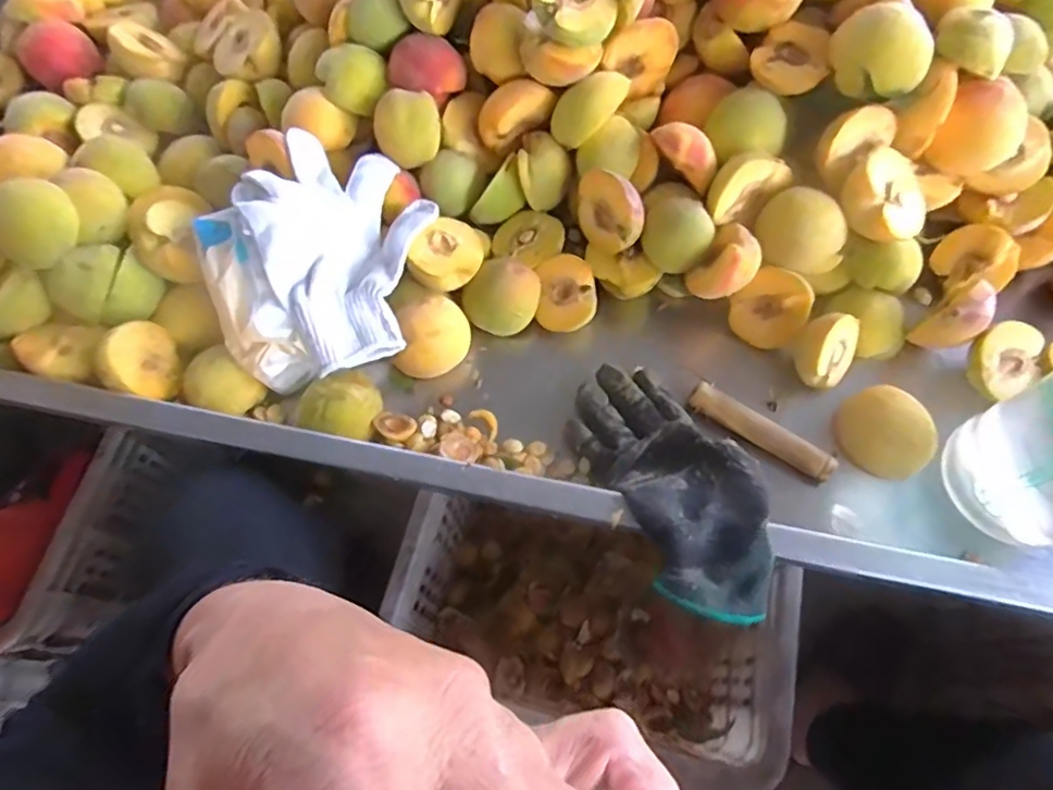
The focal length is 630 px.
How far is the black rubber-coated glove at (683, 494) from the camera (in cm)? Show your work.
Opposite edges: (606, 365), (758, 622)
Physical span ≈ 20.5 cm
Span in the image = √((758 - 606)² + (622 - 365)²) = 299 px
Depth = focal length × physical span / span in the image = 630 × 20.5 / 299 = 43.2 cm
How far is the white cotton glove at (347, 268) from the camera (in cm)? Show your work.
Opposite edges: (289, 130), (405, 348)
Physical span ≈ 18.5 cm
Span in the image = √((405 - 289)² + (348 - 130)²) = 247 px
Depth = focal length × physical span / span in the image = 630 × 18.5 / 247 = 47.2 cm
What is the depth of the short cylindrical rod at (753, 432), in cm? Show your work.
Opposite edges: (691, 391), (832, 472)
Physical span ≈ 12.0 cm
Span in the image = √((832 - 691)² + (472 - 391)²) = 163 px
Depth = focal length × physical span / span in the image = 630 × 12.0 / 163 = 46.4 cm
